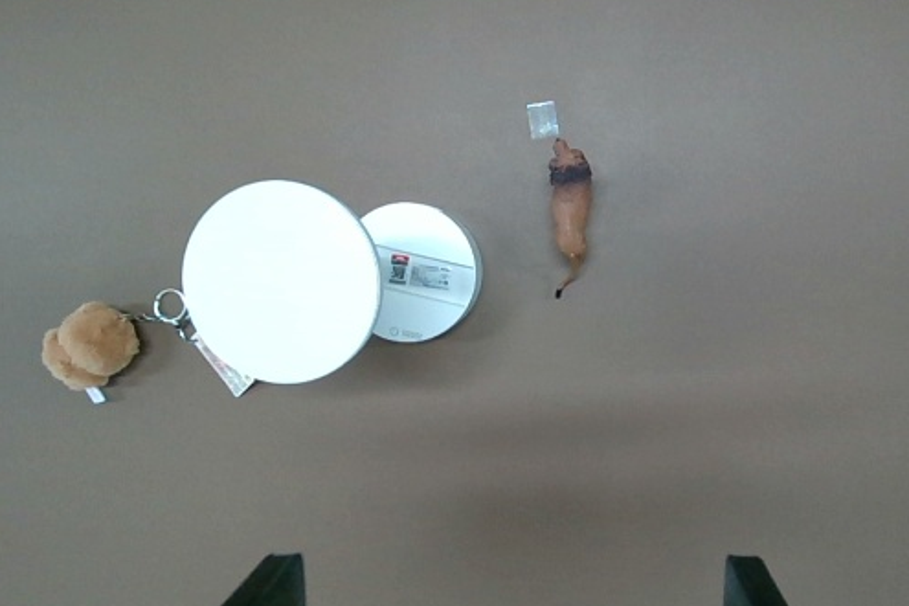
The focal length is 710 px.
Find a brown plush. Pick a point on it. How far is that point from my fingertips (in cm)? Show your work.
Where the fingertips would meet: pixel (517, 572), depth ~ 16.4 cm
Brown plush: pixel (92, 342), depth ~ 59.8 cm
Forward = object depth - fingertip depth = 59.8 - 16.4 = 43.4 cm
Right of the fingertips ~ -38.8 cm
Down from the fingertips ~ -2.9 cm
Total distance = sqrt(forward**2 + right**2 + down**2) = sqrt(43.4**2 + (-38.8)**2 + (-2.9)**2) = 58.3 cm
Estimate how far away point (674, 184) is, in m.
0.614
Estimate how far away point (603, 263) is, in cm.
62.1
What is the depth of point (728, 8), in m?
0.600
